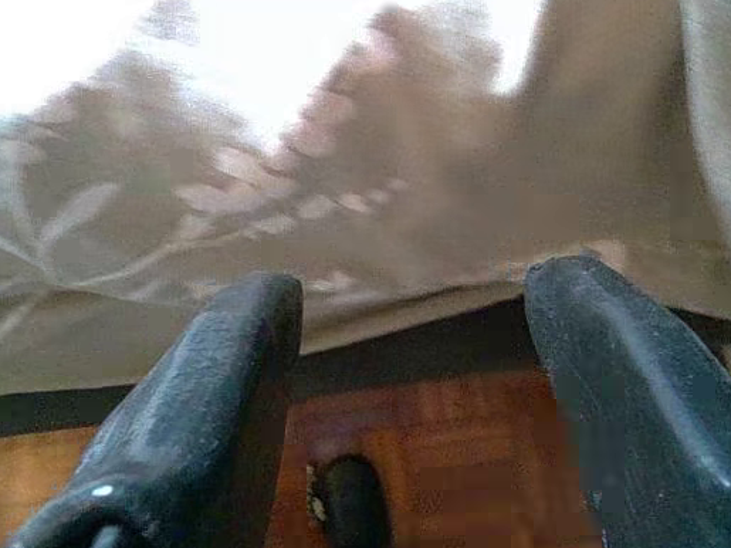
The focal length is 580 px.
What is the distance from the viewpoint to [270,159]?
6.89 inches

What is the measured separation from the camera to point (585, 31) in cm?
14.3

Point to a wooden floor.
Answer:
(470,490)

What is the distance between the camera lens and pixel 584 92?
15.5cm

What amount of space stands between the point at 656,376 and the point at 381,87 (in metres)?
0.12

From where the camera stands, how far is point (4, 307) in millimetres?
252

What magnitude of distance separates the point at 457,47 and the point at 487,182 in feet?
0.17

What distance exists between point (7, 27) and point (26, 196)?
0.05 metres

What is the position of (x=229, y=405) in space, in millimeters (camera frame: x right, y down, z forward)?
(-15, 14, 63)

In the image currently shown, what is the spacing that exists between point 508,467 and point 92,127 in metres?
0.67

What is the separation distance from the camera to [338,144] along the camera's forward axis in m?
0.17

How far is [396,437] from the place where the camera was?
0.73 metres

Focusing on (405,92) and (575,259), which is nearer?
(575,259)

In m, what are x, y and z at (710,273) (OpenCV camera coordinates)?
(0.129, 0.000, 0.206)

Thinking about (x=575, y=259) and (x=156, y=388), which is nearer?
(x=156, y=388)

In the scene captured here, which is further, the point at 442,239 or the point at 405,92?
the point at 442,239

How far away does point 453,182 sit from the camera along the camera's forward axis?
18.6 cm

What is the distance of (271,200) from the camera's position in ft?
0.62
